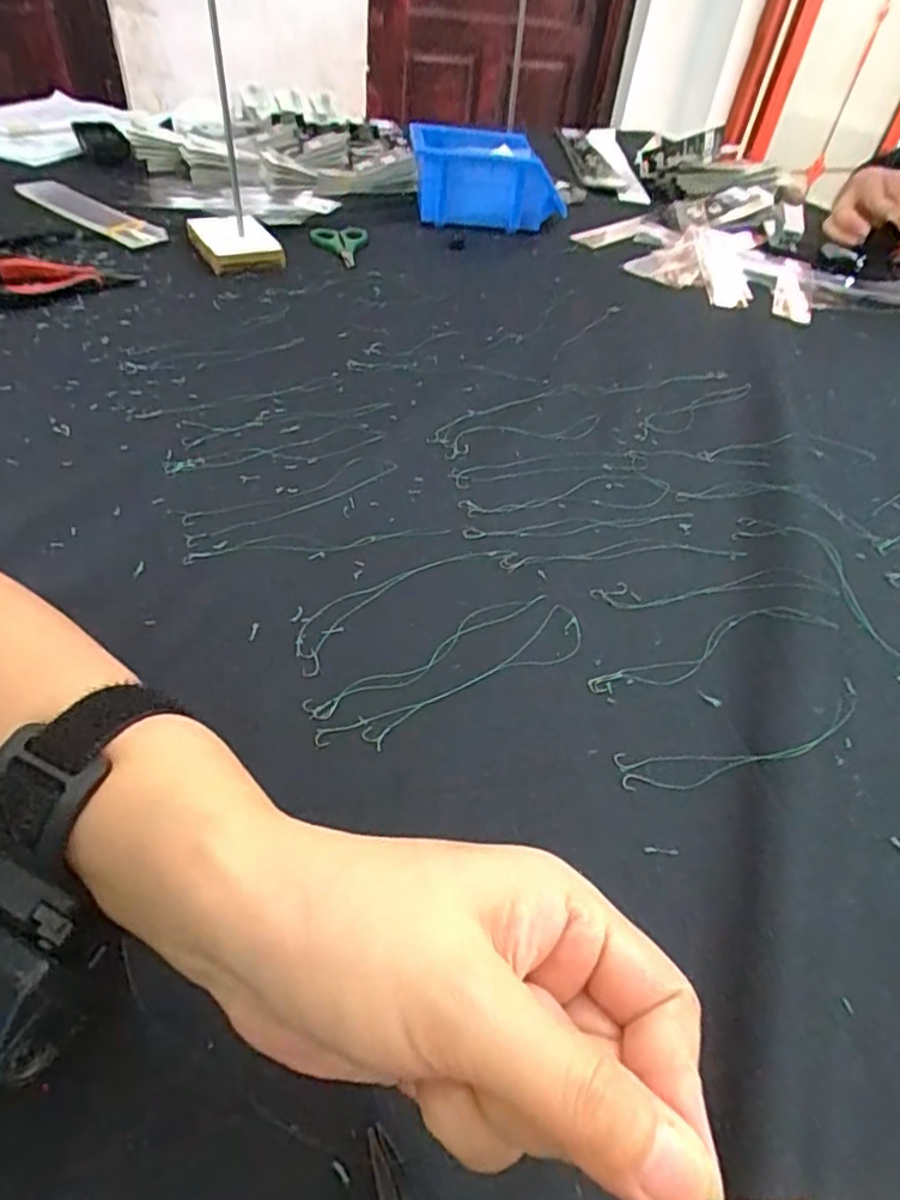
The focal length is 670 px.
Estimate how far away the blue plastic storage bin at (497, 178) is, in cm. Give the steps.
Edge pixels: (416, 187), (563, 199)
Physical size across the view ≈ 18.0 cm
Size in the image = √((563 − 416)² + (199 − 187)²) = 147 px
Distance = focal length × physical size ÷ size in the image = 670 × 18.0 ÷ 147 = 82.0 cm
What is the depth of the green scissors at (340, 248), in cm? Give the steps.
Edge pixels: (309, 237), (368, 237)
Physical size across the view ≈ 6.3 cm
Size in the image = 368 − 309 = 59 px
Distance = focal length × physical size ÷ size in the image = 670 × 6.3 ÷ 59 = 71.5 cm
